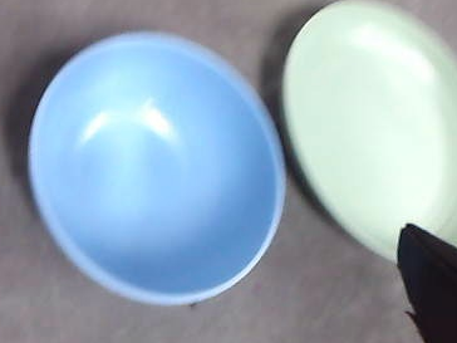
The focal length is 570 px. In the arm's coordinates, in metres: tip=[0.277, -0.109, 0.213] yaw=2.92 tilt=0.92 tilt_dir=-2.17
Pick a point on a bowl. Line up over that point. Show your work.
Bowl: pixel (157, 161)
Going straight down, the gripper lands at: (24, 331)
Error right in the image ≈ 0.061 m
Error up in the image ≈ 0.093 m
Image right, in the arm's axes = (cos(yaw), sin(yaw)) = (cos(2.92), sin(2.92)) = (-0.976, 0.220)
Image up, in the arm's axes = (-sin(yaw), cos(yaw)) = (-0.220, -0.976)
Move = error right × image right + error up × image up = 0.061 × (-0.976, 0.220) + 0.093 × (-0.220, -0.976) = (-0.080, -0.077) m
Goal = tip + move = (0.277, -0.109) + (-0.080, -0.077) = (0.197, -0.186) m
Length of the move = √((-0.080)² + (-0.077)²) = 0.111 m
Already lined up (within 0.02 m)? 0.111 ≥ 0.02, so no
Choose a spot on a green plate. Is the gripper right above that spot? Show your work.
Green plate: pixel (391, 130)
Going straight down, the gripper lands at: (24, 331)
Error right in the image ≈ 0.255 m
Error up in the image ≈ 0.152 m
Image right, in the arm's axes = (cos(yaw), sin(yaw)) = (cos(2.92), sin(2.92)) = (-0.976, 0.220)
Image up, in the arm's axes = (-sin(yaw), cos(yaw)) = (-0.220, -0.976)
Move = error right × image right + error up × image up = 0.255 × (-0.976, 0.220) + 0.152 × (-0.220, -0.976) = (-0.282, -0.092) m
Goal = tip + move = (0.277, -0.109) + (-0.282, -0.092) = (-0.005, -0.201) m
Length of the move = √((-0.282)² + (-0.092)²) = 0.297 m
Lined up (within 0.02 m)? 0.297 ≥ 0.02, so no
